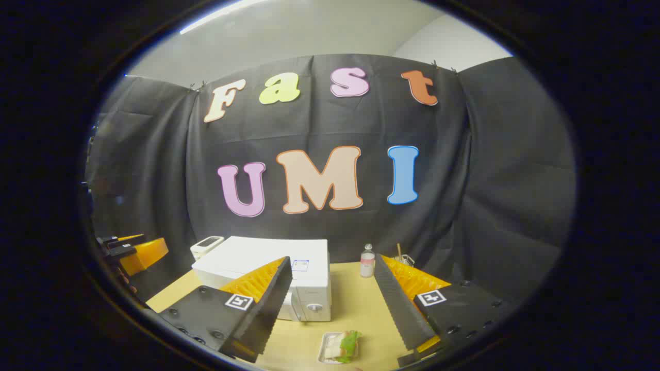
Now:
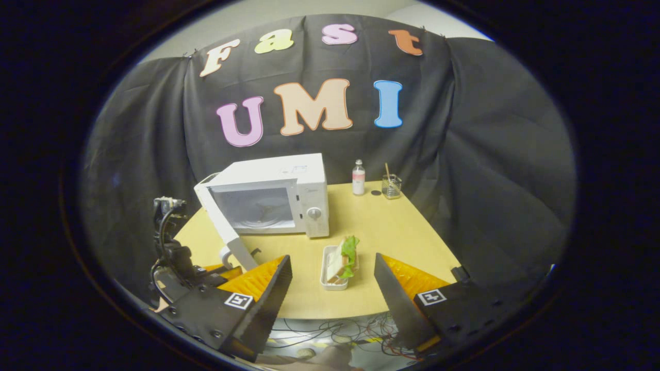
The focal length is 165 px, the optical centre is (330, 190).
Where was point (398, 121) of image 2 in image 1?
[413, 195]
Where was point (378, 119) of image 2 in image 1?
[391, 195]
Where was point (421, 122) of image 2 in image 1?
[438, 192]
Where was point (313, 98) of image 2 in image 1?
[320, 171]
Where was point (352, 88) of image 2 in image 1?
[363, 158]
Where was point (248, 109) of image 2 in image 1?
[249, 176]
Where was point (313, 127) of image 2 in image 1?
[319, 206]
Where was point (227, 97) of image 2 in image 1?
[229, 155]
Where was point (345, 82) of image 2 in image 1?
[356, 151]
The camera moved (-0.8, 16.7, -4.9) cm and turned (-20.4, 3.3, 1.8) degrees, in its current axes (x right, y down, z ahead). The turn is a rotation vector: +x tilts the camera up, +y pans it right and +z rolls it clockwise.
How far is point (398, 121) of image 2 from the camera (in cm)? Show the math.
In image 1: (413, 195)
Lens distortion: too large to triangulate
Depth by eye ~ 74.9 cm
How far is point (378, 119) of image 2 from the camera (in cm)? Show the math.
In image 1: (391, 195)
Lens distortion: too large to triangulate
Depth by eye ~ 74.4 cm
